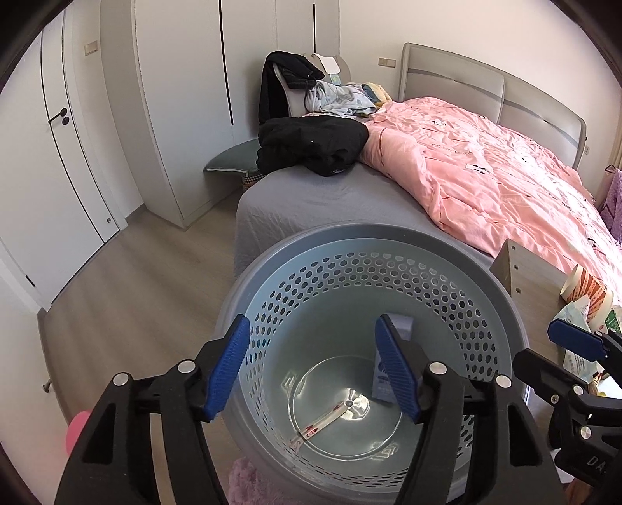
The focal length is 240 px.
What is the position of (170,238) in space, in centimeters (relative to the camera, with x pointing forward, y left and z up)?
(121.9, 82.7, 15.8)

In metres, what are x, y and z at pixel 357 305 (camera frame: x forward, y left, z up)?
(0.311, -0.060, -0.053)

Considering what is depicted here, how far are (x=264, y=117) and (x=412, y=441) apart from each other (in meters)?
1.613

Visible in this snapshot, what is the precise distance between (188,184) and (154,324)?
766 mm

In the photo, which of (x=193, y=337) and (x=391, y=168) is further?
(x=193, y=337)

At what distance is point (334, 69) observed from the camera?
1.383 meters

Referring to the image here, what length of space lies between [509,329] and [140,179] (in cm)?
174.2

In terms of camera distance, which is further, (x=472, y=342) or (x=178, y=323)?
(x=178, y=323)

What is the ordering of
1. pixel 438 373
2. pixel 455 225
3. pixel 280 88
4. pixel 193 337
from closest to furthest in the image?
pixel 438 373 < pixel 455 225 < pixel 193 337 < pixel 280 88

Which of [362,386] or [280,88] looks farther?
[280,88]

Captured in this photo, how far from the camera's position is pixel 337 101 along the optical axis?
1.233 m

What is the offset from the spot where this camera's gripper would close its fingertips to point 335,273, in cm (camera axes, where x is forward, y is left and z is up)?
(14.5, -2.7, 2.6)

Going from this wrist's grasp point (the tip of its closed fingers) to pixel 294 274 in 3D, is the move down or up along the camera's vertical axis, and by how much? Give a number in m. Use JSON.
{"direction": "up", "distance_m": 0.026}

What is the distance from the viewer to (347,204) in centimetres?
53.9

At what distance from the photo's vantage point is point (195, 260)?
1103mm

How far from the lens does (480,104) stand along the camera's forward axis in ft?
4.132

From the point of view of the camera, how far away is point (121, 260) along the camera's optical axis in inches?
43.69

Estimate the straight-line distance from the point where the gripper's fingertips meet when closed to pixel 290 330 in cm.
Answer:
15.7

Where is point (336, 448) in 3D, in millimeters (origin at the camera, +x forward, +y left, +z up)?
(283, -37, -278)

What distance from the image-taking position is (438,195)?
1.584 ft

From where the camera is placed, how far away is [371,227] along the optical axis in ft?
0.808

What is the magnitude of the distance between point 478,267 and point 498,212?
461 millimetres

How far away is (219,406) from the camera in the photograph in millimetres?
70

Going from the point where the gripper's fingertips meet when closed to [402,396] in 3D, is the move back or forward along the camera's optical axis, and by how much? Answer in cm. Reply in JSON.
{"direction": "back", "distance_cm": 5.6}

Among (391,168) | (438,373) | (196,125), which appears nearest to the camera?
(438,373)

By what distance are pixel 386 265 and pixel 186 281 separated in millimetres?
1007

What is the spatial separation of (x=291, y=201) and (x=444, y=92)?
75.73 inches
